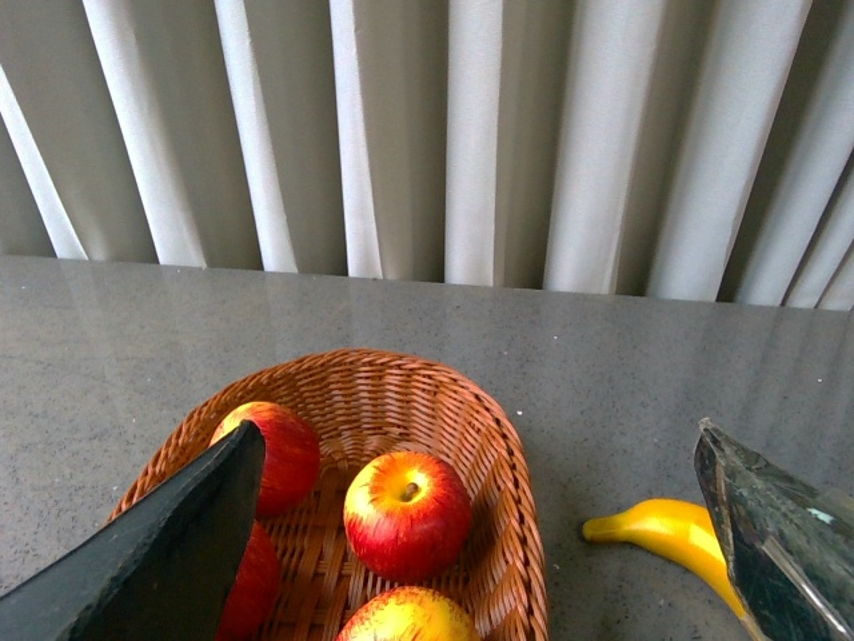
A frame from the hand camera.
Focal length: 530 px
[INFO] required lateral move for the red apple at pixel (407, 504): left
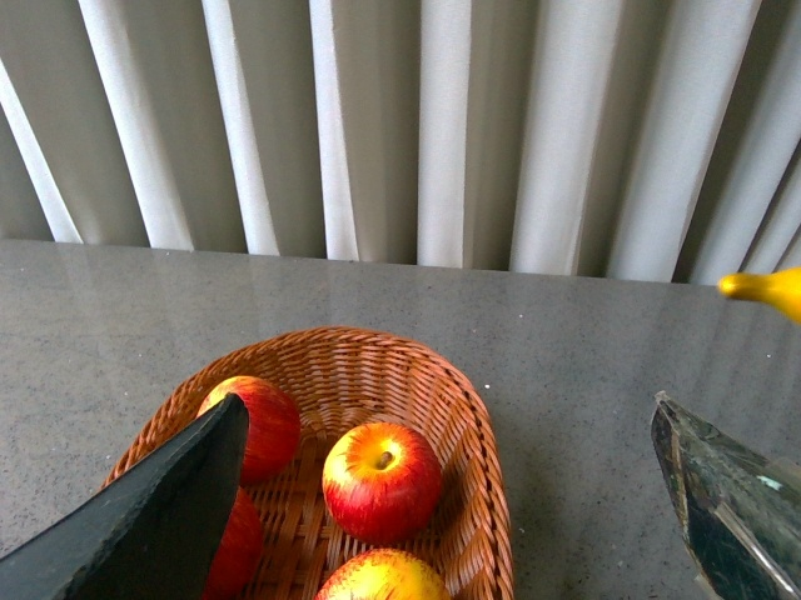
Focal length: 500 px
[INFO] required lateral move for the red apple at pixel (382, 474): left
